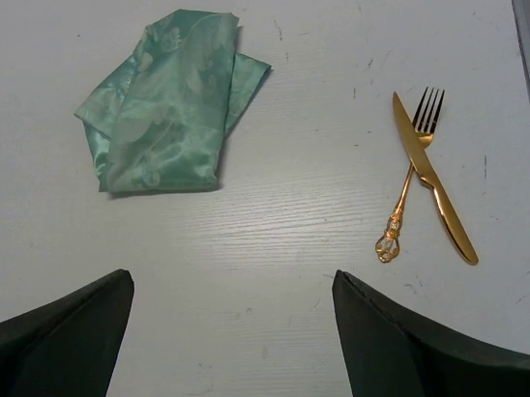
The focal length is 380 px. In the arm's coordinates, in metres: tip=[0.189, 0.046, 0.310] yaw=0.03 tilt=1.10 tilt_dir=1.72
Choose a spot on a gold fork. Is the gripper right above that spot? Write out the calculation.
Gold fork: pixel (388, 246)
Spot straight below the gripper: (304, 302)
Offset right in the picture: about 0.095 m
Offset up in the picture: about 0.062 m
Picture right, in the arm's axes = (cos(yaw), sin(yaw)) = (cos(0.03), sin(0.03)) = (1.000, 0.030)
Picture up, in the arm's axes = (-sin(yaw), cos(yaw)) = (-0.030, 1.000)
Move = offset right * picture right + offset up * picture up = 0.095 * (1.000, 0.030) + 0.062 * (-0.030, 1.000) = (0.093, 0.065) m
Goal = tip + move = (0.189, 0.046) + (0.093, 0.065) = (0.282, 0.111) m
Distance to move = sqrt(0.093^2 + 0.065^2) = 0.113 m
Lined up (within 0.02 m)? 0.113 >= 0.02, so no
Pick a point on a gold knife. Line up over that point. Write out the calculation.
Gold knife: pixel (414, 149)
Spot straight below the gripper: (304, 302)
Offset right in the picture: about 0.130 m
Offset up in the picture: about 0.174 m
Picture right, in the arm's axes = (cos(yaw), sin(yaw)) = (cos(0.03), sin(0.03)) = (1.000, 0.030)
Picture up, in the arm's axes = (-sin(yaw), cos(yaw)) = (-0.030, 1.000)
Move = offset right * picture right + offset up * picture up = 0.130 * (1.000, 0.030) + 0.174 * (-0.030, 1.000) = (0.125, 0.178) m
Goal = tip + move = (0.189, 0.046) + (0.125, 0.178) = (0.314, 0.224) m
Distance to move = sqrt(0.125^2 + 0.178^2) = 0.218 m
Already lined up (within 0.02 m)? 0.218 >= 0.02, so no
